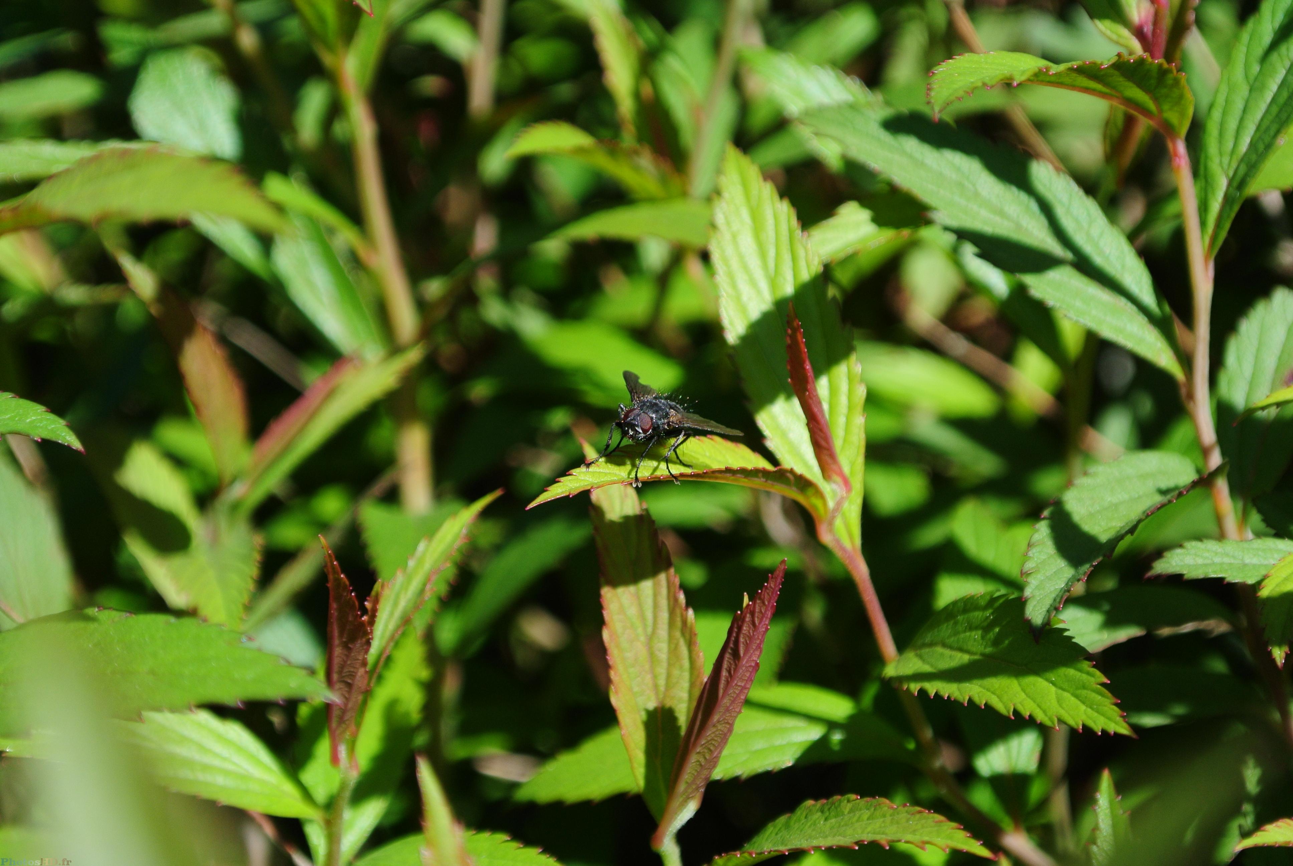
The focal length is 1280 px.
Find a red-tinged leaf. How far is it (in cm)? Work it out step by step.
Position in the image: (644, 639)
Edges: (623, 487), (662, 813)
Size in pixels = sqrt((662 - 623)^2 + (813 - 487)^2) = 328 px
Real size ≈ 1.9 cm
Distance = focal length * real size / size in pixels = 1280 * 1.9 / 328 = 7.4 cm
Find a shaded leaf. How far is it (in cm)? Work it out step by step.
Position in the image: (1017, 220)
Edges: (838, 106), (1182, 373)
Size in pixels = sqrt((1182 - 838)^2 + (373 - 106)^2) = 435 px
Real size ≈ 2.8 cm
Distance = focal length * real size / size in pixels = 1280 * 2.8 / 435 = 8.2 cm
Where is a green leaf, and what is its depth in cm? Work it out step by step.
Position in the image: (760, 330)
Edges: (729, 152), (854, 548)
Size in pixels = sqrt((854 - 729)^2 + (548 - 152)^2) = 415 px
Real size ≈ 2.6 cm
Distance = focal length * real size / size in pixels = 1280 * 2.6 / 415 = 8.0 cm
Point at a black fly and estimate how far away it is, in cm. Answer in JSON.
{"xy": [656, 425], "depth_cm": 8.4}
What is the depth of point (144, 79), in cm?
11.2
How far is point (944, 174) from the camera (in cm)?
8.4
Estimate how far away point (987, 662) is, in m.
0.074
